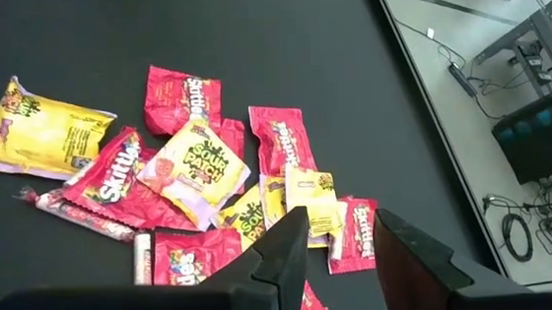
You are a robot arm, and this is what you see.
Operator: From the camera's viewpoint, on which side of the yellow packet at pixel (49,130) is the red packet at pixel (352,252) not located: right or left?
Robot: left
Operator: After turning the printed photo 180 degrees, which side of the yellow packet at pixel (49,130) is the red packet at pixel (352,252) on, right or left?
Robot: left
